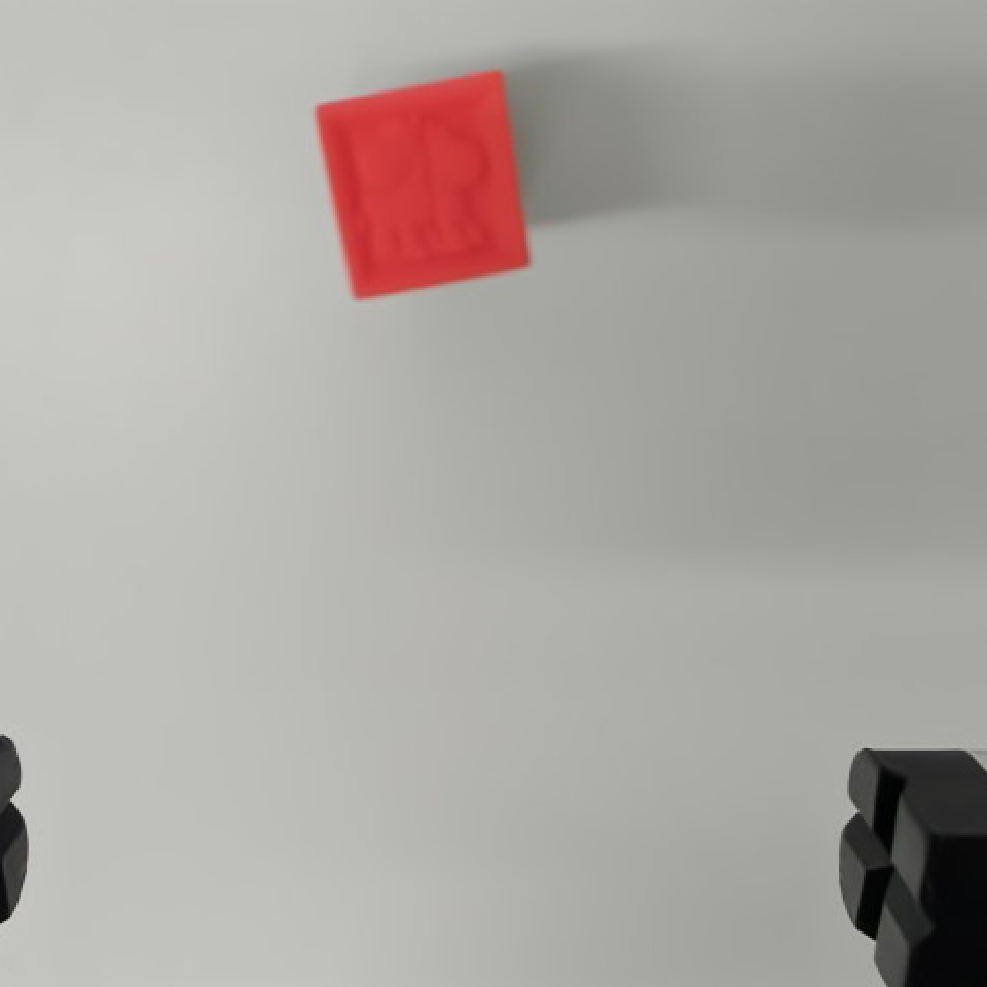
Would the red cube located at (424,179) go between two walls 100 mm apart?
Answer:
yes
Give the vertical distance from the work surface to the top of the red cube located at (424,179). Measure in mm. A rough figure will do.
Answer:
105
